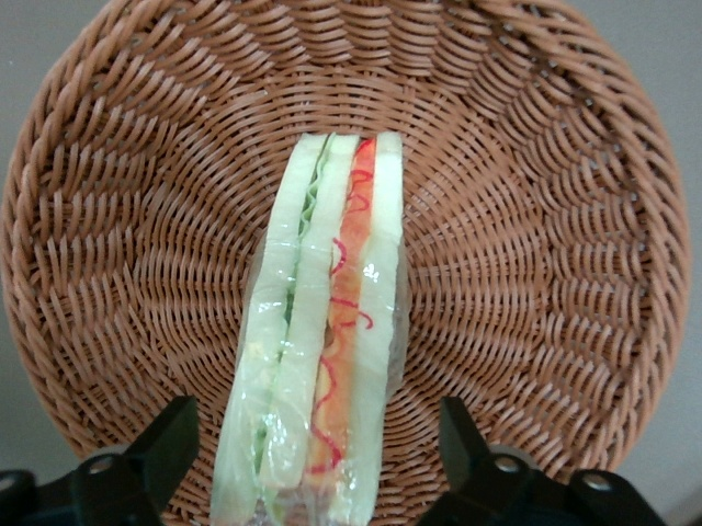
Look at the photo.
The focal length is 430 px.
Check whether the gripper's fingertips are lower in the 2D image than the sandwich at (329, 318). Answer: Yep.
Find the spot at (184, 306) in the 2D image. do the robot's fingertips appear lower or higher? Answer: Lower.
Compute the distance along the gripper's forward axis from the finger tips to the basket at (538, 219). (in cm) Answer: Approx. 5.9 cm.
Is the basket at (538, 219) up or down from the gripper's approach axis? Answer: Up.
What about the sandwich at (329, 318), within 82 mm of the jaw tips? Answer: Yep.
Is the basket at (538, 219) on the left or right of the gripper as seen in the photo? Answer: Right.
